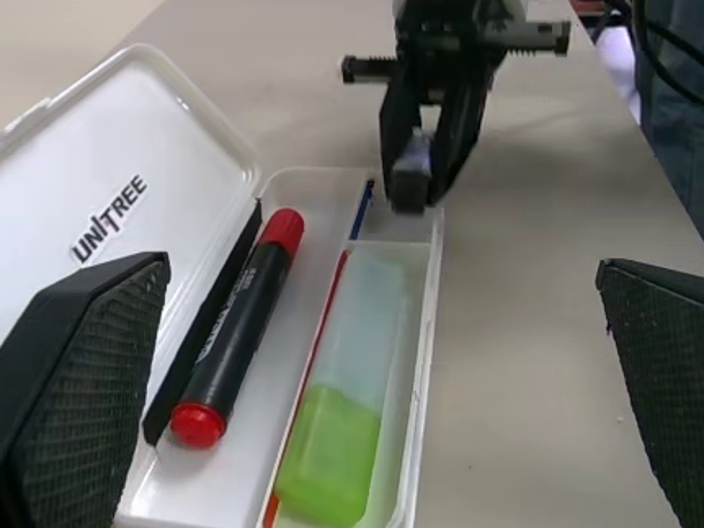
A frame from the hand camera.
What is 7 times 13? 7 times 13 is 91.
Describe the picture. An open white plastic case holding a black marker with a red cap and a green-and-clear item sits on a light table, with a second robot gripper reaching toward it and black gripper fingers at the edges.
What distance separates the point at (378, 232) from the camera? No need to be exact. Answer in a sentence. The camera depth at the point at (378, 232) is 31 cm.
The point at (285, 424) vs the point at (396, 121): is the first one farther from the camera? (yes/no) no
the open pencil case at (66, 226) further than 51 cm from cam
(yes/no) no
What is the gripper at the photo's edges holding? Nothing; its fingers are open.
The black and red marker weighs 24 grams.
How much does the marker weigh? 24 grams
